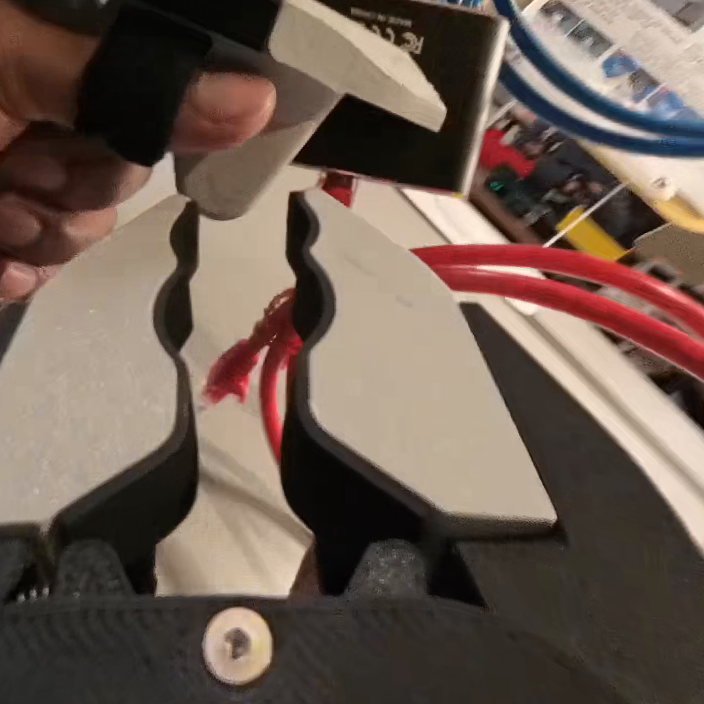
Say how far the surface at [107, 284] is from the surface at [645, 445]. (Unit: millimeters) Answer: 573 millimeters.
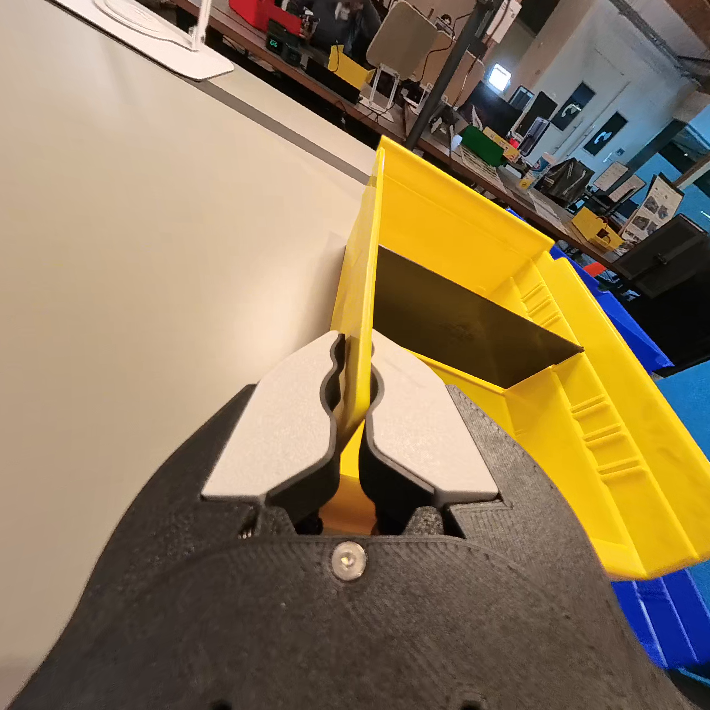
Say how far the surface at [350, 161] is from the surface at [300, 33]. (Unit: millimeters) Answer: 1746 millimeters.
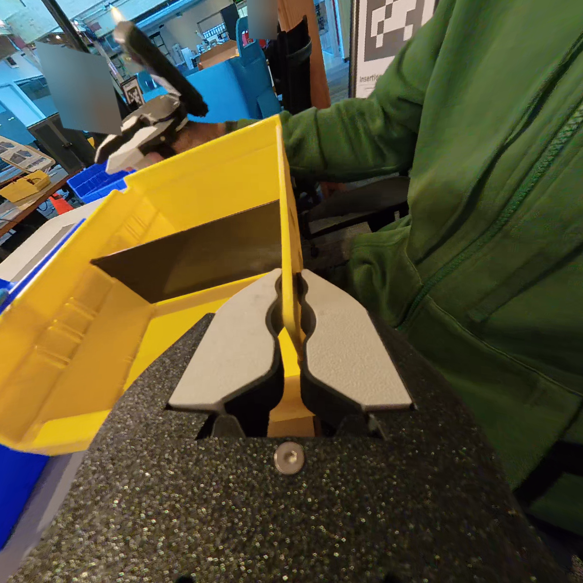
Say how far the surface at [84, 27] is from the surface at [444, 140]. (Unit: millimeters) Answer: 7081 millimeters.
